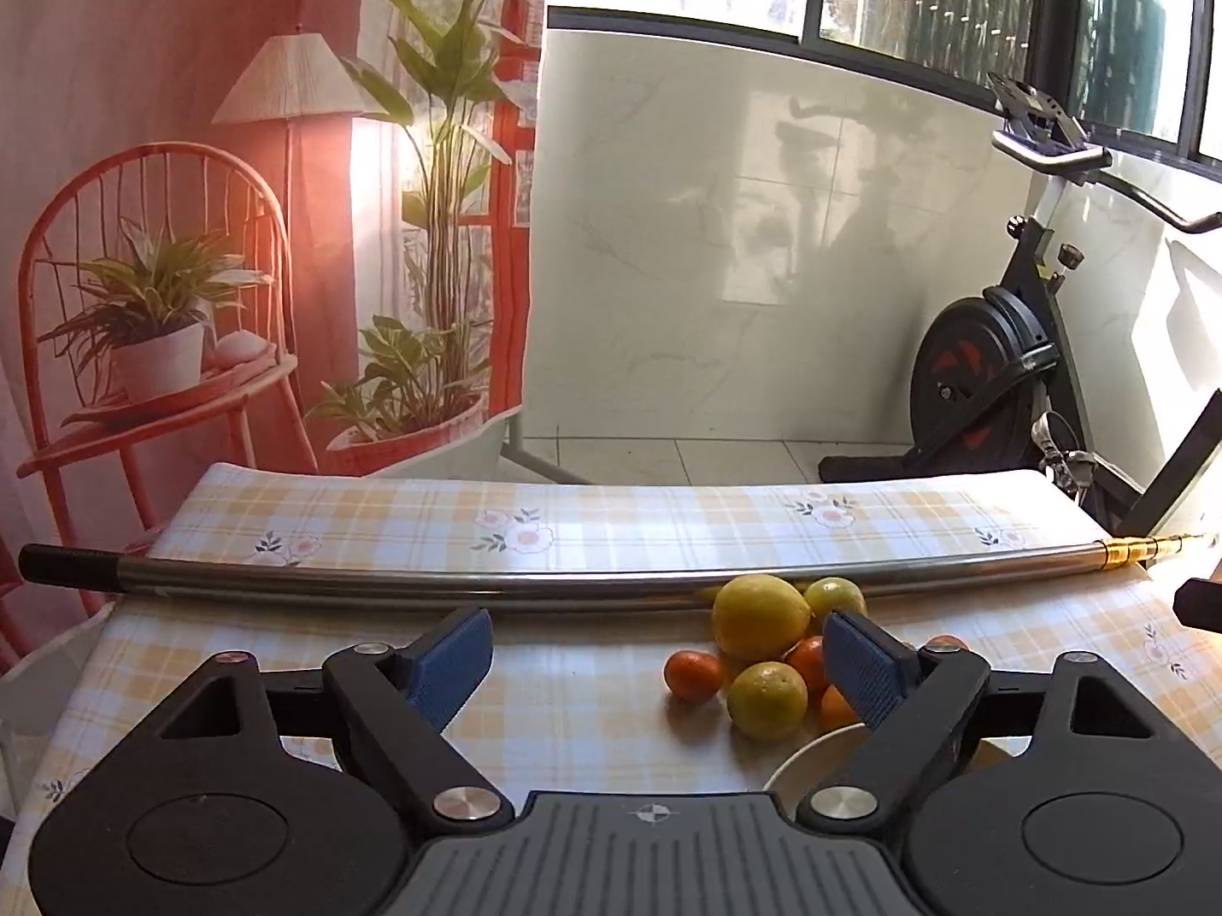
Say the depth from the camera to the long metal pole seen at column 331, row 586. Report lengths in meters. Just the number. 0.38
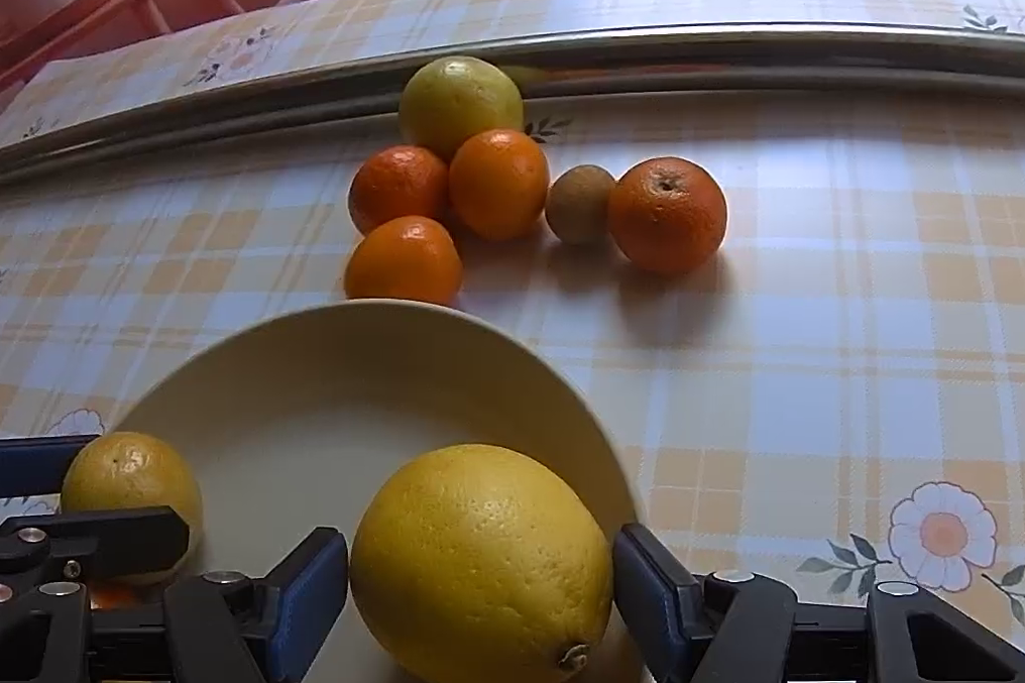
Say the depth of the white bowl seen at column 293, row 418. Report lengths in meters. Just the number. 0.24
